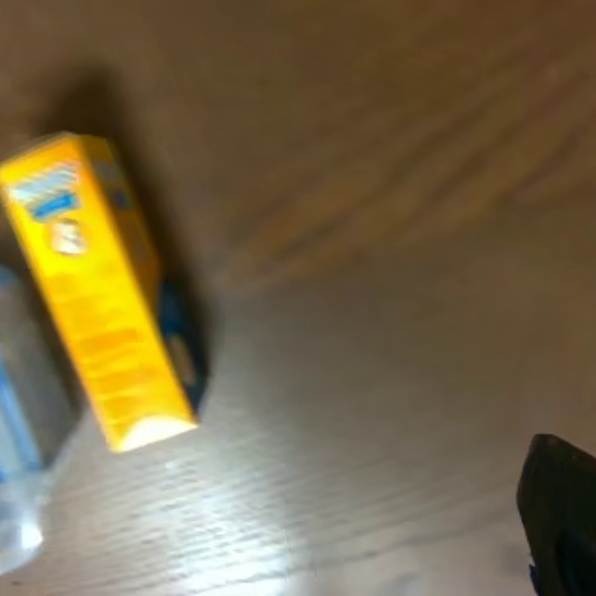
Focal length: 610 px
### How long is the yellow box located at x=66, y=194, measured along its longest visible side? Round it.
It measures roughly 14 centimetres.

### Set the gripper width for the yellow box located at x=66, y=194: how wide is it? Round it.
That'd be about 6 centimetres.

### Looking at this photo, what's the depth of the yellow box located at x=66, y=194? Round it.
The yellow box located at x=66, y=194 sits about 26 centimetres away.

